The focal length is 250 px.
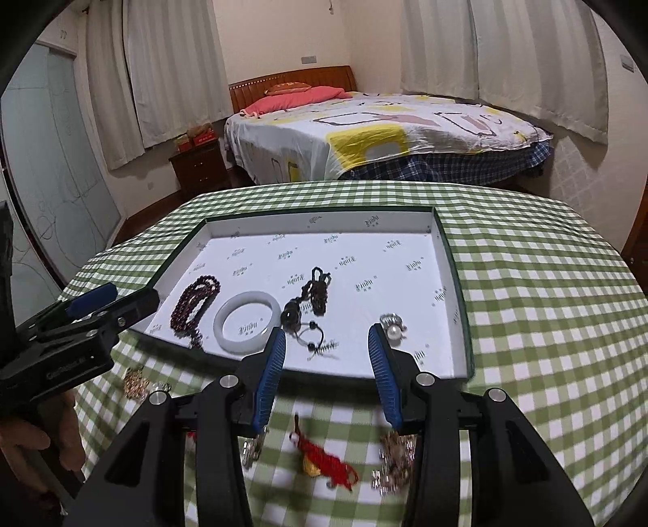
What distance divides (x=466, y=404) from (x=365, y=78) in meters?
2.950

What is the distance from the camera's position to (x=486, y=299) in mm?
207

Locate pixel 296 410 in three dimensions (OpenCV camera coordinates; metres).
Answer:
(-0.022, 0.102, 0.162)

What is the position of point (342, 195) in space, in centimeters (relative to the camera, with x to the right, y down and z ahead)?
(2.8, -14.2, 44.9)

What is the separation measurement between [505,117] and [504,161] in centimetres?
45.3

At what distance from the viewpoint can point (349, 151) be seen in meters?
0.512

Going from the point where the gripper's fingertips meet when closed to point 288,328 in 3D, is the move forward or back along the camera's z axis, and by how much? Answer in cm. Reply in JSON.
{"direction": "forward", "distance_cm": 9.0}

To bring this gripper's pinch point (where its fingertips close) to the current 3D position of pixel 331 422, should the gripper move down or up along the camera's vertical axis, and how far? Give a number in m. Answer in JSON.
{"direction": "down", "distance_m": 0.069}

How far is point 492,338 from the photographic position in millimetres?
176

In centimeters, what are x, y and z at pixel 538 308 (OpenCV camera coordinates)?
(21.4, 3.8, 18.2)

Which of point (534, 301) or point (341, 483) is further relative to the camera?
point (534, 301)

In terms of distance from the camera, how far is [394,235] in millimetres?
299

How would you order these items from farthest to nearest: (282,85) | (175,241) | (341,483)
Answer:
1. (282,85)
2. (175,241)
3. (341,483)

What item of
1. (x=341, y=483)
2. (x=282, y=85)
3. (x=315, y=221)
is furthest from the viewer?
(x=282, y=85)

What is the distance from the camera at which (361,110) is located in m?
0.836

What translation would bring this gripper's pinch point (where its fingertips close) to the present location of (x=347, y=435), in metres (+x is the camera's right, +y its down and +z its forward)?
(0.013, 0.075, 0.014)

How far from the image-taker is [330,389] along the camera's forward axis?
0.171 metres

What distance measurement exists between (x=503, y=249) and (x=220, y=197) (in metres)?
0.596

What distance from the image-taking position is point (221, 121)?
1911 millimetres

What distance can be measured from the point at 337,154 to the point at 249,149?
962 millimetres

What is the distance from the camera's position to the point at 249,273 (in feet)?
0.939

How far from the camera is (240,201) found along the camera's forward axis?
513mm

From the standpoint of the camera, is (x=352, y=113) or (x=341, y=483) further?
(x=352, y=113)

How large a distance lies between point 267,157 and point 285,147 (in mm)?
252

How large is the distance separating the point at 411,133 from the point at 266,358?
648 millimetres

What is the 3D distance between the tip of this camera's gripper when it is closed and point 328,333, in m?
0.081

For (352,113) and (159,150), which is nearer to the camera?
(352,113)
